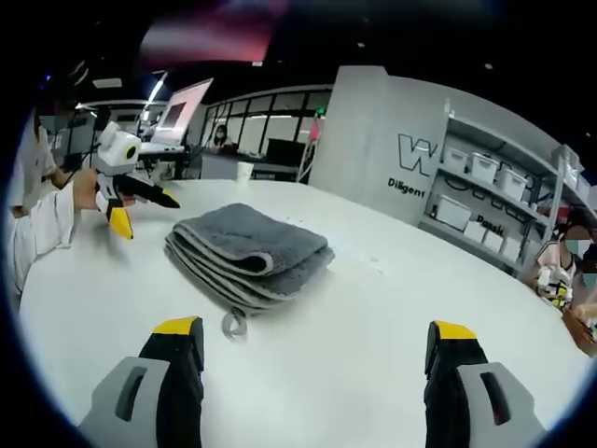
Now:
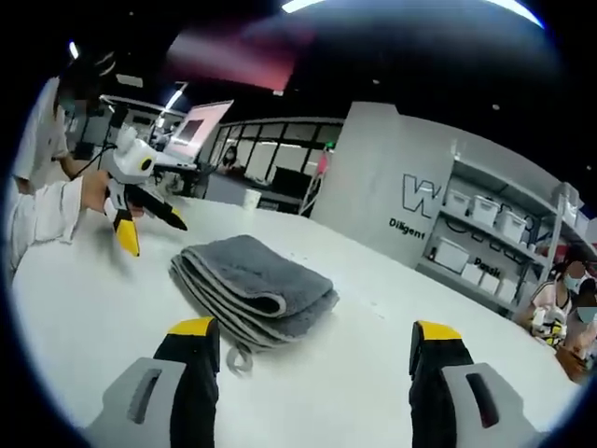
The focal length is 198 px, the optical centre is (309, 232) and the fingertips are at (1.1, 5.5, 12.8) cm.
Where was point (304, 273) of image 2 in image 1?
[295, 232]
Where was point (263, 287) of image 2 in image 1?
[252, 247]
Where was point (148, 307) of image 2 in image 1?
[145, 287]
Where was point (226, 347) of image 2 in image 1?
[221, 314]
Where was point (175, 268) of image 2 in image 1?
[169, 245]
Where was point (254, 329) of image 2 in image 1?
[246, 292]
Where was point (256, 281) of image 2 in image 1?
[246, 243]
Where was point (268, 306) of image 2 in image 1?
[256, 265]
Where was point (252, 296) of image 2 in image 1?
[241, 257]
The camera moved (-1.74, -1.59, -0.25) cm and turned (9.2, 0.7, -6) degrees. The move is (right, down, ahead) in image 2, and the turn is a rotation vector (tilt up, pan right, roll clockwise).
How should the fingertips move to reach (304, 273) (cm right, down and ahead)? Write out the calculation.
Match in image 1: (295, 232)
Lens distortion: small
With the camera's turn undone = (295, 232) rotated by (-9.2, -0.7, 6) degrees = (291, 262)
Disparity in x = 291 - 304 = -13 px
Pixels from centre = 291 - 309 = -18 px
Depth = (focal length * move right - pixels from centre * move ahead) / disparity = (198 * (-1.74) - (-18) * (-0.25)) / (-13) = (-344.52 - 4.5) / (-13) = -349.02 / (-13) = 26.8 cm
Right of the camera = (x - centre x) * depth / focal length = (304 - 309) * 26.8 / 198 = -0.7 cm
Down from the camera = (y - centre y) * depth / focal length = (273 - 232) * 26.8 / 198 = 5.5 cm
From the fingertips = (right, down, depth) - fingertips = (-0.7, 5.5, 26.8) - (1.1, 5.5, 12.8) = (-1.8, 0.0, 14.0) cm
Would the fingertips close on that exact spot? no
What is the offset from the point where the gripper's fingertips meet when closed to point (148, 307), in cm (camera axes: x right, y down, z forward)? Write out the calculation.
Match in image 1: (145, 287)
Lens distortion: too large to triangulate
Estimated depth ≈ 15.1 cm
Right of the camera ≈ -17.6 cm
Down from the camera ≈ 8.2 cm
From the fingertips = (right, down, depth) - fingertips = (-17.6, 8.2, 15.1) - (1.1, 5.5, 12.8) = (-18.7, 2.7, 2.3) cm
Would the fingertips close on that exact spot? no
